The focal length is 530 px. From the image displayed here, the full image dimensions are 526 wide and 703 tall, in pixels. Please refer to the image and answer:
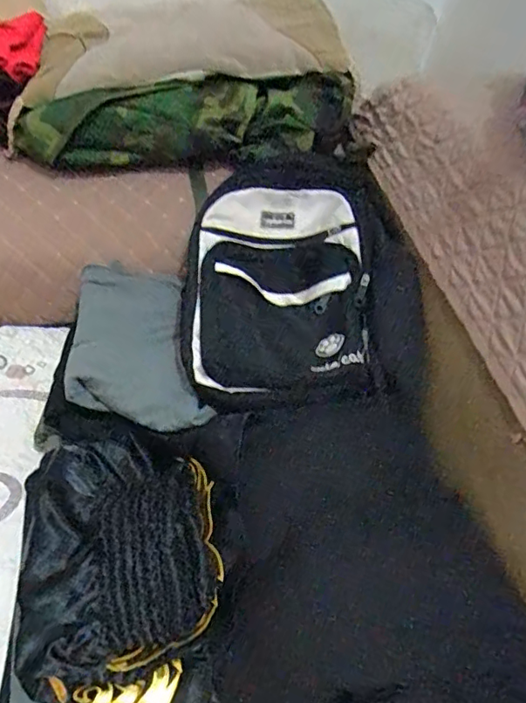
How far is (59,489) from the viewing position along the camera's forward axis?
57.2 cm

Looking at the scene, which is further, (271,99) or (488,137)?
(271,99)

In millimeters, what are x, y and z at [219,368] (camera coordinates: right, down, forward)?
(-60, 25, 711)

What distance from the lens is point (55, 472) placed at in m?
0.595

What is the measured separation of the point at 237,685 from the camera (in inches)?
19.32

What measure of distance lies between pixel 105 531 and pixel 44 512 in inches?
2.97

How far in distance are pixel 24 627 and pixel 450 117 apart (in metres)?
0.794

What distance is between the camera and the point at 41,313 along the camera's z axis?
3.067 feet

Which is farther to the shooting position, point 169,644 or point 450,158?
point 450,158

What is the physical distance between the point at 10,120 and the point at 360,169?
585 mm

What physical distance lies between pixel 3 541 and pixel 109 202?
1.897 feet

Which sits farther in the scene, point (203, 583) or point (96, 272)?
point (96, 272)

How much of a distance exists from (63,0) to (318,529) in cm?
110.2

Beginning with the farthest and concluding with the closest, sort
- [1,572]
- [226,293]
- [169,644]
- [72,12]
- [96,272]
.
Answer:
[72,12], [96,272], [226,293], [1,572], [169,644]

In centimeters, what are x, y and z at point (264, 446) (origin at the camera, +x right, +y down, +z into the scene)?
(0.1, 12.2, 66.2)

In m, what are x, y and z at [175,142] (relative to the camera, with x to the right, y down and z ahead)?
(-0.152, -0.352, 0.944)

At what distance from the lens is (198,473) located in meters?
0.603

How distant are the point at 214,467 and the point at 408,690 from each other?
12.46 inches

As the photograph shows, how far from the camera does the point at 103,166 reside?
91.7 cm

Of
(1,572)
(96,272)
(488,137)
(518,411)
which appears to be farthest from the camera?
(96,272)

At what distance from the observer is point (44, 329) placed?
0.956 metres

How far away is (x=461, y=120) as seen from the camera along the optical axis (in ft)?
2.371

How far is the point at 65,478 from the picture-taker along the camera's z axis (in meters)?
0.585
